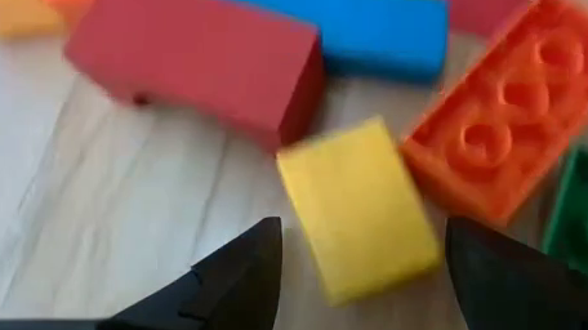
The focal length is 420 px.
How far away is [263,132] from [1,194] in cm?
8.6

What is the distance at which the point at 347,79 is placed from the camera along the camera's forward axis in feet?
0.434

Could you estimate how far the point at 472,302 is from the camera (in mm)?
89

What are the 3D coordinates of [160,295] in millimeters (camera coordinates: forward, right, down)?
(67, -21, 20)

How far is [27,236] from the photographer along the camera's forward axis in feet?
0.416

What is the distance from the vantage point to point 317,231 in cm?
10.0

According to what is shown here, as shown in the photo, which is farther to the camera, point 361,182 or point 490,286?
point 361,182

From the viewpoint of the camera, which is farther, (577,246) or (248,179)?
(248,179)

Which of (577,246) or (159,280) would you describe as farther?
(159,280)

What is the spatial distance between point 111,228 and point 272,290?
59 mm

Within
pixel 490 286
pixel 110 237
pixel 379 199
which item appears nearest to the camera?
pixel 490 286

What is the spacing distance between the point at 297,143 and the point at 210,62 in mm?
34

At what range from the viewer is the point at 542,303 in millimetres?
64

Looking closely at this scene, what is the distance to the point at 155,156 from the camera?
0.131 m

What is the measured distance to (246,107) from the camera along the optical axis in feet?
0.331

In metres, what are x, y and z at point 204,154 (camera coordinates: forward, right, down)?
(0.130, -0.027, -0.003)

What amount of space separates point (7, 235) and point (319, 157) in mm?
95

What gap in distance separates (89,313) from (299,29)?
0.096 meters

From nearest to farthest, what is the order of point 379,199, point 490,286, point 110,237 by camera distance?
point 490,286
point 379,199
point 110,237

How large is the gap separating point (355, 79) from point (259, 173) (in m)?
0.042

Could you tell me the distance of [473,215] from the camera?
0.105m

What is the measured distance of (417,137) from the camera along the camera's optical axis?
105 millimetres

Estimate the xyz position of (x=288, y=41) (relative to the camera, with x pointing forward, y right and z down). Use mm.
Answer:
(104, -1, -31)
